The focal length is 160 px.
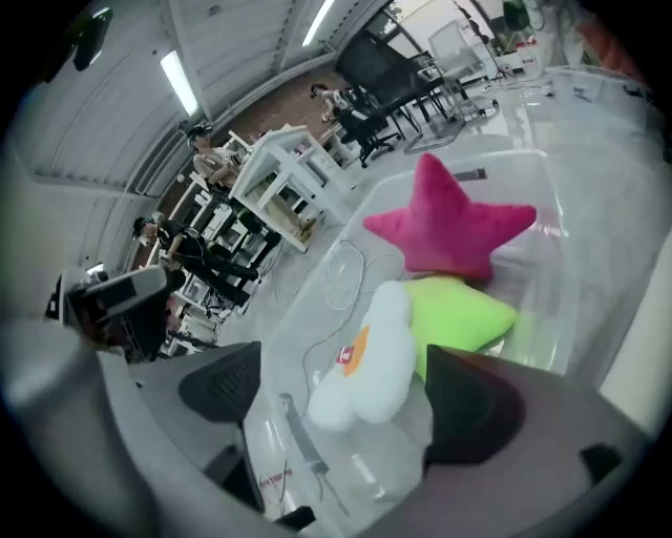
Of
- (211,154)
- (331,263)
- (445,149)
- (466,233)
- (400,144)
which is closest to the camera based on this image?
(466,233)

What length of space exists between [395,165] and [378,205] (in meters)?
1.17

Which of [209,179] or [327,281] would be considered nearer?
[327,281]

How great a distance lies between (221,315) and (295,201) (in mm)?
2754

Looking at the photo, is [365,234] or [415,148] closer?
[365,234]

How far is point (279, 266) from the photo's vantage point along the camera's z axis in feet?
6.00

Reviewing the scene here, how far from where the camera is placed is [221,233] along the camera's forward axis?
2.77m

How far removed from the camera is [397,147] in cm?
151.3

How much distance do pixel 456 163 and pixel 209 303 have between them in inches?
130.68

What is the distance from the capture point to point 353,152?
3.20 m

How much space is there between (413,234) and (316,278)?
0.27m

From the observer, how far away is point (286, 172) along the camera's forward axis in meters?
0.92

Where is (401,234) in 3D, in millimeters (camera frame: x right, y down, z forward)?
(139, -89, 353)

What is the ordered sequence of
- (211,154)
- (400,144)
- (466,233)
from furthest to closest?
(400,144) → (211,154) → (466,233)

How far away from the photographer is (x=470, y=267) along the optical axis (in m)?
0.29

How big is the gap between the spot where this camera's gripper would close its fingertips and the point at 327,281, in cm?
35.2

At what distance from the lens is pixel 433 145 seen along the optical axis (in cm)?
97.9

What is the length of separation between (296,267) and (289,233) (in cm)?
30.8

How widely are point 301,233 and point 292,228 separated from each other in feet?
0.39

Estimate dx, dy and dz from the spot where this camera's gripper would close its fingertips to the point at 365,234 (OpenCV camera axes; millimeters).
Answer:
(77, -165, 351)

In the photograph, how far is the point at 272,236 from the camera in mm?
2908

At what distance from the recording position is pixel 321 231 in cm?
147.7

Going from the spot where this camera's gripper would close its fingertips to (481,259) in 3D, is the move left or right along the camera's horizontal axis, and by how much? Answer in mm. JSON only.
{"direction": "right", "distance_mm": 290}

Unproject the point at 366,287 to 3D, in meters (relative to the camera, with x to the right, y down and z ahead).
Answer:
(0.080, 0.047, 0.506)

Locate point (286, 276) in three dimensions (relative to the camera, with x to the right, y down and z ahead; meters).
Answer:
(-0.535, 0.037, 1.467)

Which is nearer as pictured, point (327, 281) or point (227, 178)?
point (327, 281)
